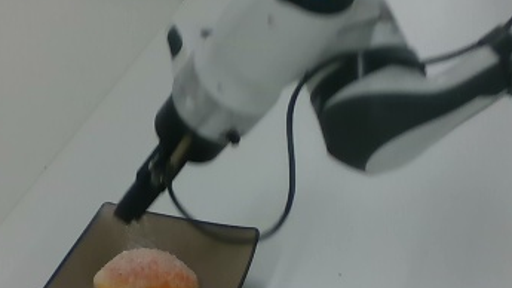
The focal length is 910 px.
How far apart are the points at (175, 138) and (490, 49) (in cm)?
28.6
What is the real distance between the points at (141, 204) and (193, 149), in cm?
7.8
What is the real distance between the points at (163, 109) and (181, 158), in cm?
5.0
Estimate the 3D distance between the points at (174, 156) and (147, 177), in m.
0.032
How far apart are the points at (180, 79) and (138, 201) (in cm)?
13.2
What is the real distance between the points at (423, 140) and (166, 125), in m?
0.237
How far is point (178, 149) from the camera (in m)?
0.854
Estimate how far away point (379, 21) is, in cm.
77.3
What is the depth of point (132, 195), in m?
0.877
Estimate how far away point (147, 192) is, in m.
0.868
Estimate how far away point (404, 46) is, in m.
0.772
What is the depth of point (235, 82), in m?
0.764
